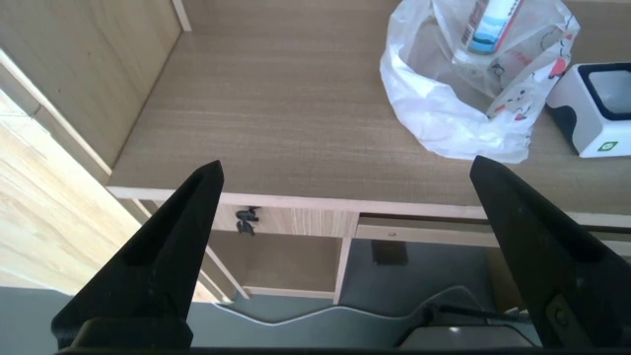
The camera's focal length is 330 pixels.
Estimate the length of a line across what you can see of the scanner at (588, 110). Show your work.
True size ≈ 12.4 cm
Edge pixels: (588, 63), (588, 158)
Apparent size = 158 - 63 = 95 px
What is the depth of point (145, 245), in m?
0.087
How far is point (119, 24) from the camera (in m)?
0.402
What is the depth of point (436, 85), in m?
0.385
